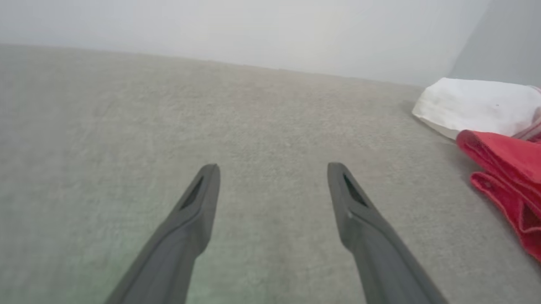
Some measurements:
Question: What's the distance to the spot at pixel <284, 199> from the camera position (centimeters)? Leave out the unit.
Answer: 17

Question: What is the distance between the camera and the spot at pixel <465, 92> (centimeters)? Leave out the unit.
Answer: 26

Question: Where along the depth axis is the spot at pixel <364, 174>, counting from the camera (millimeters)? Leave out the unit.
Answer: 200

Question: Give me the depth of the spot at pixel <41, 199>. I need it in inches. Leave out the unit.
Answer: 6

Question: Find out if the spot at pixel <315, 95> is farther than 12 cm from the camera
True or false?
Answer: true

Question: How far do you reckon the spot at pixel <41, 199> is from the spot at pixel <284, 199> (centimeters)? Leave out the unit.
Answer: 13

